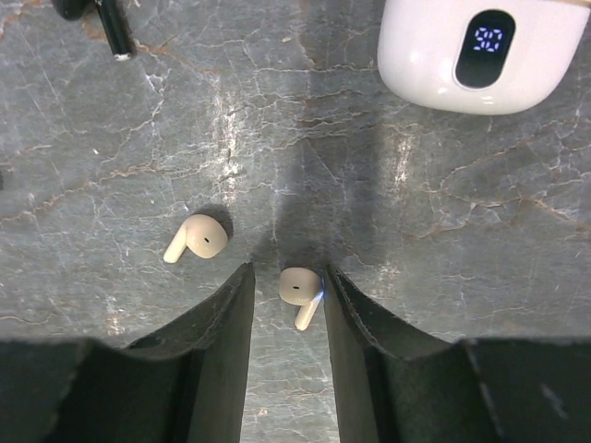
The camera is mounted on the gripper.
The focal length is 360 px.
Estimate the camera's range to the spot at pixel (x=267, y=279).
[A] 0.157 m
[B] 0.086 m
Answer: [A]
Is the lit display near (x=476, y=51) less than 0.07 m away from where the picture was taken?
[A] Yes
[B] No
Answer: [B]
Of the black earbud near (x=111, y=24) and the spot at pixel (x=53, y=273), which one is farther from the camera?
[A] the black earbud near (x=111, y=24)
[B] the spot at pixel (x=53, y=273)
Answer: [B]
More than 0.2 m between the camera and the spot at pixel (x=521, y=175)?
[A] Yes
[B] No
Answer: [B]
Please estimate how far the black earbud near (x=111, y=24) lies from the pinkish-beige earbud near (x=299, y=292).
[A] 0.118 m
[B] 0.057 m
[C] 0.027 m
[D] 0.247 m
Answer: [A]
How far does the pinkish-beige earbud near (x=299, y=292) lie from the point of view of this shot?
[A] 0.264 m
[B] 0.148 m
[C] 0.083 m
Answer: [B]
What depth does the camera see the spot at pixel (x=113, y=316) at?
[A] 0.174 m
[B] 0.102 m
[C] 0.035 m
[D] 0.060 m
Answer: [A]
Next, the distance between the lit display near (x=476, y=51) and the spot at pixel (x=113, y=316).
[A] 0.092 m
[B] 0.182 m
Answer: [B]
